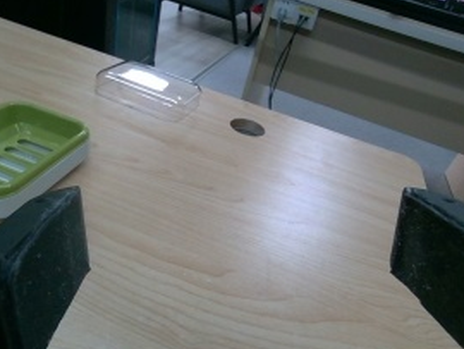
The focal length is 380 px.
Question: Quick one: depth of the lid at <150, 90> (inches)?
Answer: ~19.3 inches

